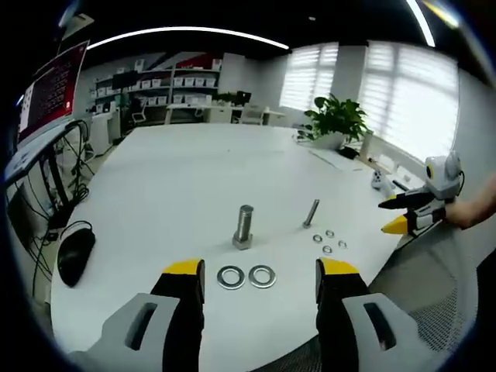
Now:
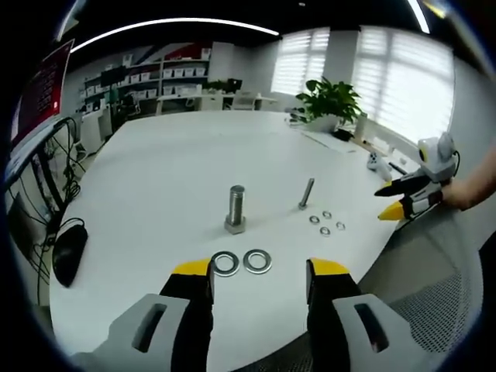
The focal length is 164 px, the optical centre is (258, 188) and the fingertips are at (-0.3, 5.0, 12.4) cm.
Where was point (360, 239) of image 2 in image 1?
[361, 258]
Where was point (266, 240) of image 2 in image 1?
[271, 256]
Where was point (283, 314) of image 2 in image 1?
[285, 324]
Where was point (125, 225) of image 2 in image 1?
[133, 233]
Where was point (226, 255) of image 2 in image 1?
[233, 270]
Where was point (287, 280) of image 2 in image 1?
[289, 295]
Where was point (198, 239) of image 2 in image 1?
[205, 252]
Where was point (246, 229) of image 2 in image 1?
[252, 245]
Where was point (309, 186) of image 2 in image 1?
[314, 206]
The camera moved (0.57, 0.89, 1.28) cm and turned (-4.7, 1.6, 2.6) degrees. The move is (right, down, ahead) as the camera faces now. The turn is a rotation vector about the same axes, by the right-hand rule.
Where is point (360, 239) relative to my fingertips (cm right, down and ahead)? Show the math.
Same point in image 1: (361, 258)
Lens distortion: too large to triangulate
Depth ≈ 24.2 cm
Right of the camera ≈ 18.4 cm
Down from the camera ≈ 9.2 cm
From the fingertips = (right, down, depth) - fingertips = (18.4, 9.2, 24.2) - (-0.3, 5.0, 12.4) = (18.7, 4.2, 11.8) cm
Is that point where the fingertips would close? no
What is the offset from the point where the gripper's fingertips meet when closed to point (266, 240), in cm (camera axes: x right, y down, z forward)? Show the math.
Same point in image 1: (271, 256)
Lens distortion: small
Corrected for the turn = (271, 256) rotated by (4.7, -1.6, -2.6) degrees = (269, 240)
Shift in x = 269 - 266 = 3 px, too small to triangulate
Depth ≈ 22.6 cm
Right of the camera ≈ 1.2 cm
Down from the camera ≈ 7.5 cm
From the fingertips = (right, down, depth) - fingertips = (1.2, 7.5, 22.6) - (-0.3, 5.0, 12.4) = (1.5, 2.5, 10.2) cm
Is that point where the fingertips would close? no
